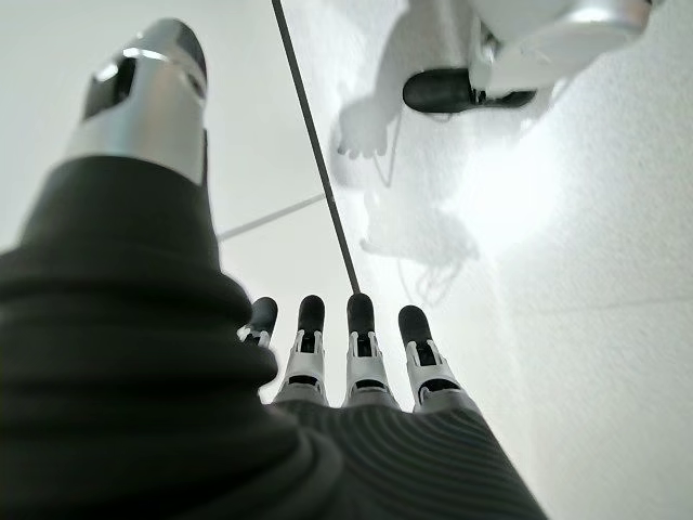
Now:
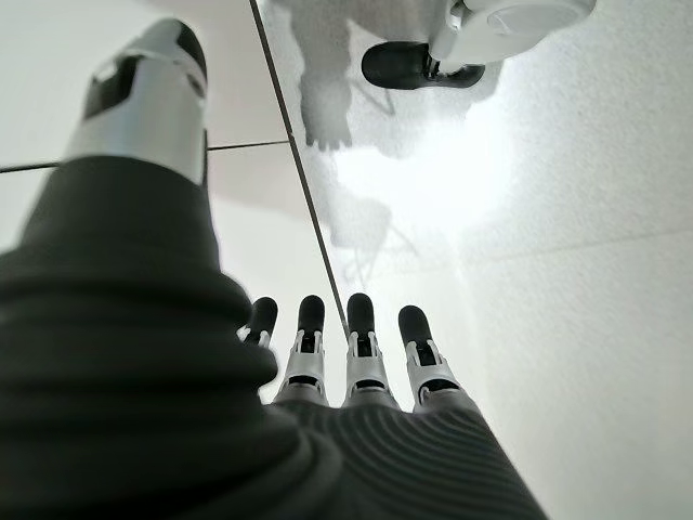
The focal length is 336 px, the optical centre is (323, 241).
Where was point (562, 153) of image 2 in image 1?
[620, 205]
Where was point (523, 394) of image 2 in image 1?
[575, 454]
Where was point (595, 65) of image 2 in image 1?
[657, 115]
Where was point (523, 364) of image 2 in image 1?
[575, 423]
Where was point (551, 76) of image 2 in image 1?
[607, 126]
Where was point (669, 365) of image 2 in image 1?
out of view
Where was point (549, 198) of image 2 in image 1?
[606, 252]
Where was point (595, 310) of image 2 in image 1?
[658, 371]
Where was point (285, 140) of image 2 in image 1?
[320, 193]
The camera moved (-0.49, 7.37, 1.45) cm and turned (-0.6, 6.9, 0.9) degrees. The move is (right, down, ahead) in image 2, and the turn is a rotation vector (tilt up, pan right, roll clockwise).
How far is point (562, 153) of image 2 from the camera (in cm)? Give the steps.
Match in image 1: (620, 205)
Lens distortion: too large to triangulate
Depth by eye ≈ 54.8 cm
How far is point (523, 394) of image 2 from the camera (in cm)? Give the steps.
Match in image 1: (575, 454)
Lens distortion: too large to triangulate
Depth by eye ≈ 65.7 cm
